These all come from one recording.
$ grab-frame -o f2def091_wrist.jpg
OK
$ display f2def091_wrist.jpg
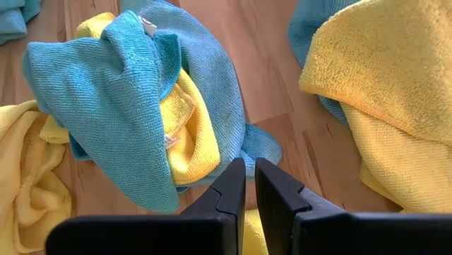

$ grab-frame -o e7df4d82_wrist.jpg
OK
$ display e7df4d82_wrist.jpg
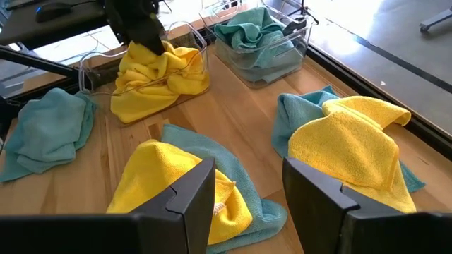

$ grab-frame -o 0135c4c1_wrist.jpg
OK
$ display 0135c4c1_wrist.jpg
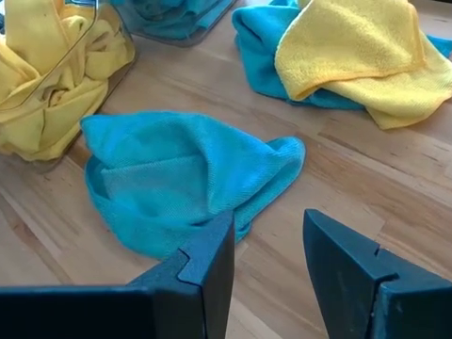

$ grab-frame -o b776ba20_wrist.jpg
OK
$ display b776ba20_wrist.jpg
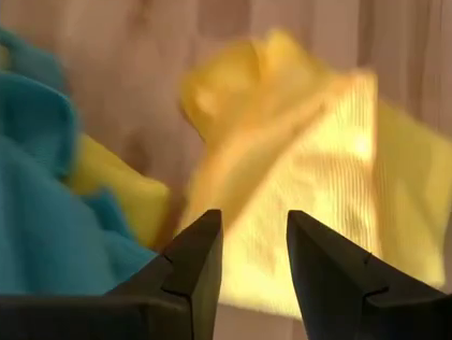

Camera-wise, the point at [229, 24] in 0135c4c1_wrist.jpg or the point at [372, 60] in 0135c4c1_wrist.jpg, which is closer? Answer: the point at [372, 60] in 0135c4c1_wrist.jpg
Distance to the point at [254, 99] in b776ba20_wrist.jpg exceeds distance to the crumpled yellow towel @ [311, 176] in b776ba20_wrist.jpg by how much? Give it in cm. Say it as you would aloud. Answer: three centimetres
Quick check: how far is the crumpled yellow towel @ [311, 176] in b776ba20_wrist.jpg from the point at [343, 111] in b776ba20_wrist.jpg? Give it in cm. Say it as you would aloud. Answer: four centimetres
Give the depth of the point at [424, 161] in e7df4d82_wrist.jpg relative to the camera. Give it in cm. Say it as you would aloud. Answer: thirty-four centimetres
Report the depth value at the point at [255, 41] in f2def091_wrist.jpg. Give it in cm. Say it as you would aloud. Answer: twenty-five centimetres
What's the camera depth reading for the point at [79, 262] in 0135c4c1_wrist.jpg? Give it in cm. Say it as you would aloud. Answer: thirty-two centimetres
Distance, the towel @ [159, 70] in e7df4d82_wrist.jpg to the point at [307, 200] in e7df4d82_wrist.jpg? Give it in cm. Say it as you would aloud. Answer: forty-five centimetres
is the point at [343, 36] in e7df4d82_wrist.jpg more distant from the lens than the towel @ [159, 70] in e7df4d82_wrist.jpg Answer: yes
